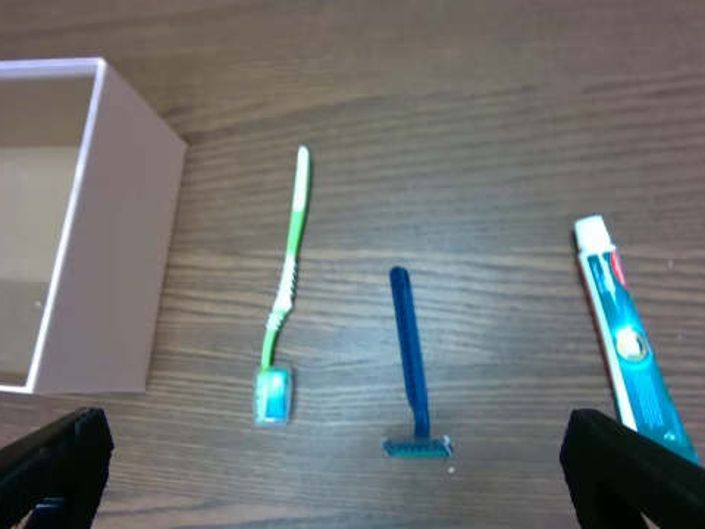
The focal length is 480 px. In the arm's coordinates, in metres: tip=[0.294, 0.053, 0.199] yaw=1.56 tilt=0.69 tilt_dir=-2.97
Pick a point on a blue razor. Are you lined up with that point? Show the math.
Blue razor: at (410, 366)
Going straight down, the gripper lands at: (381, 402)
Error right in the picture ~ 0.018 m
Error up in the picture ~ 0.022 m
Picture right, in the arm's axes = (cos(yaw), sin(yaw)) = (cos(1.56), sin(1.56)) = (0.011, 1.000)
Picture up, in the arm's axes = (-sin(yaw), cos(yaw)) = (-1.000, 0.011)
Move = error right * picture right + error up * picture up = 0.018 * (0.011, 1.000) + 0.022 * (-1.000, 0.011) = (-0.022, 0.018) m
New position = tip + move = (0.294, 0.053) + (-0.022, 0.018) = (0.272, 0.071) m
Length of the move = sqrt((-0.022)**2 + 0.018**2) = 0.028 m
Lined up (within 0.02 m)? 0.028 >= 0.02, so no
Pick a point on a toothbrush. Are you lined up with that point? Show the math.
Toothbrush: at (287, 287)
Going straight down, the gripper lands at: (381, 402)
Error right in the picture ~ -0.061 m
Error up in the picture ~ 0.073 m
Picture right, in the arm's axes = (cos(yaw), sin(yaw)) = (cos(1.56), sin(1.56)) = (0.011, 1.000)
Picture up, in the arm's axes = (-sin(yaw), cos(yaw)) = (-1.000, 0.011)
Move = error right * picture right + error up * picture up = -0.061 * (0.011, 1.000) + 0.073 * (-1.000, 0.011) = (-0.074, -0.060) m
New position = tip + move = (0.294, 0.053) + (-0.074, -0.060) = (0.220, -0.007) m
Length of the move = sqrt((-0.074)**2 + (-0.060)**2) = 0.095 m
Lined up (within 0.02 m)? 0.095 >= 0.02, so no
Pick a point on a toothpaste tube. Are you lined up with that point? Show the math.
Toothpaste tube: at (629, 346)
Going straight down, the gripper lands at: (381, 402)
Error right in the picture ~ 0.139 m
Error up in the picture ~ 0.031 m
Picture right, in the arm's axes = (cos(yaw), sin(yaw)) = (cos(1.56), sin(1.56)) = (0.011, 1.000)
Picture up, in the arm's axes = (-sin(yaw), cos(yaw)) = (-1.000, 0.011)
Move = error right * picture right + error up * picture up = 0.139 * (0.011, 1.000) + 0.031 * (-1.000, 0.011) = (-0.029, 0.139) m
New position = tip + move = (0.294, 0.053) + (-0.029, 0.139) = (0.265, 0.192) m
Length of the move = sqrt((-0.029)**2 + 0.139**2) = 0.142 m
Lined up (within 0.02 m)? 0.142 >= 0.02, so no
